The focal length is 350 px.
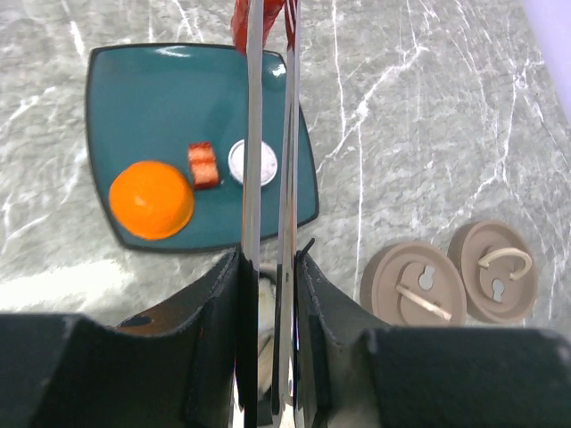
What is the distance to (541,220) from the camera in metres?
0.455

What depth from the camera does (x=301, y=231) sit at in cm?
33.2

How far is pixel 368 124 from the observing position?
1.274 feet

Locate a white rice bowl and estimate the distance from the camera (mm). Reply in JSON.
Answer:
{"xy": [268, 164], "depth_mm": 297}

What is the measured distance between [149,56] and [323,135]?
17.8 centimetres

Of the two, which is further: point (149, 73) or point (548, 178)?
point (548, 178)

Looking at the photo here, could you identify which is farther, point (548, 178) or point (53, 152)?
point (548, 178)

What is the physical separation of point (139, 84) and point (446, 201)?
343 millimetres

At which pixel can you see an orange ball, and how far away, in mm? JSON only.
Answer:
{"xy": [151, 199], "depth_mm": 252}

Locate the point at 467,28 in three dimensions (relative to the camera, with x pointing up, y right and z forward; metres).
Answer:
(0.266, 0.259, 0.489)

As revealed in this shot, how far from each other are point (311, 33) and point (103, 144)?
0.840ft

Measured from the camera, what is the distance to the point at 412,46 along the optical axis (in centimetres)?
44.2

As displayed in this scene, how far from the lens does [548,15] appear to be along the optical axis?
570 millimetres

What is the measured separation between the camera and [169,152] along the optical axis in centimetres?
29.1

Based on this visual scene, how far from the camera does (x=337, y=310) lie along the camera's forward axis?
0.275ft

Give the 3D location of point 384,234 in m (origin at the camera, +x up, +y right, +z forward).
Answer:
(-0.019, 0.105, 0.364)

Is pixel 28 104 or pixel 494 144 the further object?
pixel 494 144

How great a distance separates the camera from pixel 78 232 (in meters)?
0.267
